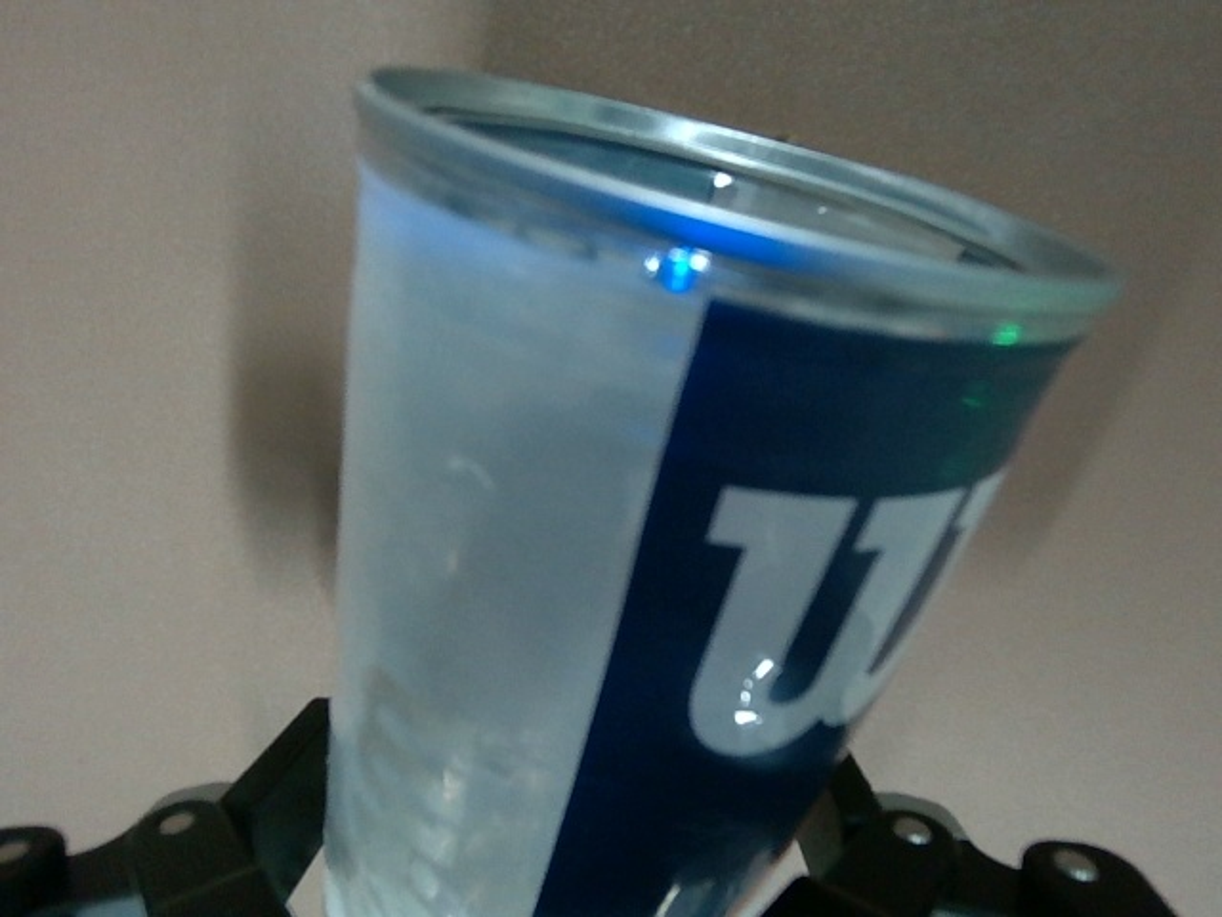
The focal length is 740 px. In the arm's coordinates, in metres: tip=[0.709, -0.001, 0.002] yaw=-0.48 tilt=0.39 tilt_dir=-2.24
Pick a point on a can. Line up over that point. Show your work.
Can: at (697, 383)
Where the gripper would land: (575, 713)
Error right in the image ≈ 0.024 m
Error up in the image ≈ 0.099 m
Image right, in the arm's axes = (cos(yaw), sin(yaw)) = (cos(-0.48), sin(-0.48)) = (0.887, -0.462)
Image up, in the arm's axes = (-sin(yaw), cos(yaw)) = (0.462, 0.887)
Move = error right * image right + error up * image up = 0.024 * (0.887, -0.462) + 0.099 * (0.462, 0.887) = (0.067, 0.077) m
Target = tip + move = (0.709, -0.001) + (0.067, 0.077) = (0.776, 0.076) m
Length of the move = sqrt(0.067^2 + 0.077^2) = 0.102 m
Lined up before moving (within 0.02 m)? 0.102 >= 0.02, so no
